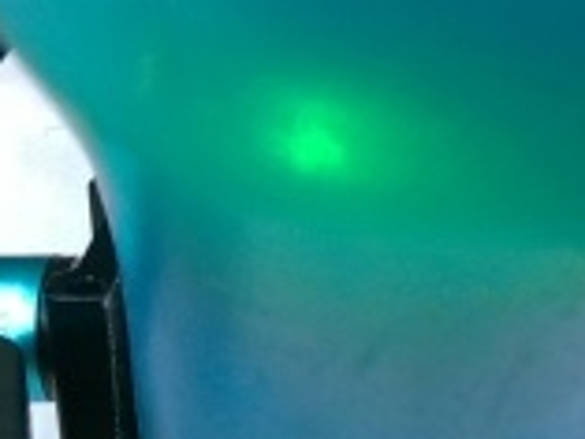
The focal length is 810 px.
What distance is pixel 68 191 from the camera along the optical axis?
0.885 ft

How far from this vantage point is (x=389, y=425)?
6.6cm

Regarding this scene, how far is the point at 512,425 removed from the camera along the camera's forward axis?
0.067 m

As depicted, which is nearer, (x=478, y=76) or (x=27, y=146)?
(x=478, y=76)

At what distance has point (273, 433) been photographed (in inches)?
2.73

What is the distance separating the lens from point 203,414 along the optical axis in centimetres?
7.2

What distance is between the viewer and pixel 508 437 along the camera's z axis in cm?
6.7

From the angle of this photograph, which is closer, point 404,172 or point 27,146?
point 404,172

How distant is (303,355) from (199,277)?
0.39 inches

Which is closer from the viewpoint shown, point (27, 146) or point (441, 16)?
point (441, 16)

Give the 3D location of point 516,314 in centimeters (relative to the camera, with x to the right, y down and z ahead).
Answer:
(1.6, 0.7, 6.0)

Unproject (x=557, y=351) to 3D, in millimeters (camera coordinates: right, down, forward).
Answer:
(20, 10, 63)

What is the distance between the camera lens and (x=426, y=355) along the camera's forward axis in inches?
2.43

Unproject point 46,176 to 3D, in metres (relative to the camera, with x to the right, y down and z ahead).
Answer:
(-0.084, -0.015, 0.274)

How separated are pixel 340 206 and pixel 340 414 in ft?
0.066

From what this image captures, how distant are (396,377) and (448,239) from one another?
0.044 feet

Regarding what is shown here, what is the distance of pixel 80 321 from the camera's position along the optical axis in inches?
3.13

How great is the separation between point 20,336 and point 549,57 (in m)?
0.058

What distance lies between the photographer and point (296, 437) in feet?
0.226
